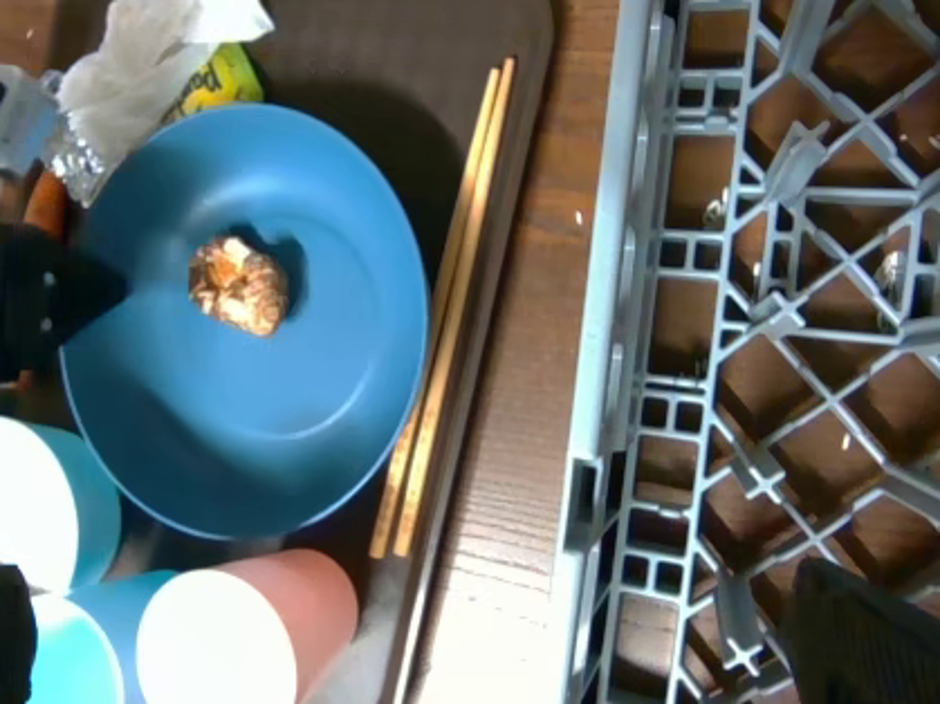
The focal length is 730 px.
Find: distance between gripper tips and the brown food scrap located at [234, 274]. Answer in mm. Measured from the fingertips, the brown food scrap located at [234, 274] is 294 mm away.
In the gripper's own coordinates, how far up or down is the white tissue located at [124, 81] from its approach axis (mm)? To bring the jaws onto the white tissue located at [124, 81] vertically in the wrist view, the gripper should travel 44 mm up.
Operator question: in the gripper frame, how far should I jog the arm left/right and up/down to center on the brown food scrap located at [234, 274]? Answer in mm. To center the brown food scrap located at [234, 274] on the tool axis, the gripper moves 92 mm left and 42 mm down.
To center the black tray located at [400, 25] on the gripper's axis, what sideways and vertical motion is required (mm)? In the wrist camera view, aligning the jaws with the black tray located at [400, 25] takes a move of 9 mm left and 71 mm up.
